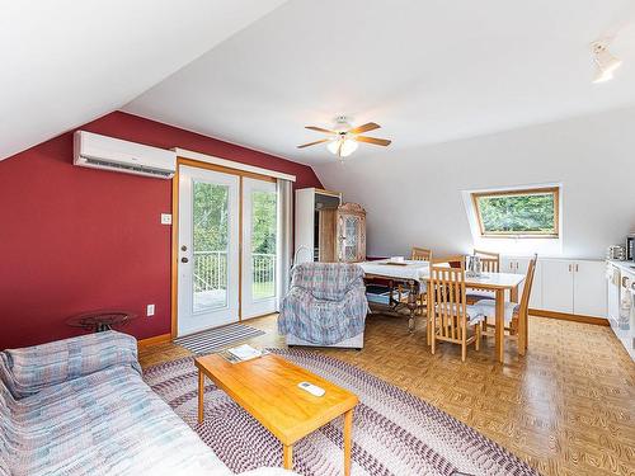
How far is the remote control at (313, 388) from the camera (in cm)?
156.8
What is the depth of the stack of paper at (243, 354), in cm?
202.3
